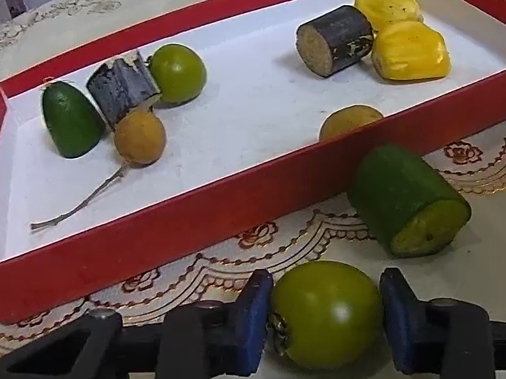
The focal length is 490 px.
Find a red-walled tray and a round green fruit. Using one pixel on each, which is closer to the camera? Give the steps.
Red-walled tray: at (198, 206), depth: about 17.7 cm
Round green fruit: at (328, 308), depth: about 13.0 cm
Comparison: 13.0 < 17.7
Answer: round green fruit
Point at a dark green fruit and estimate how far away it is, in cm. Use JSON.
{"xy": [76, 127], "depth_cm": 24.2}
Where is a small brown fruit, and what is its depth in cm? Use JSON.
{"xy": [140, 139], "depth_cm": 22.5}
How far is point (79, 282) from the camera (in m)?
0.171
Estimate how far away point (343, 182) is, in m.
0.207
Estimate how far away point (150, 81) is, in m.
0.246
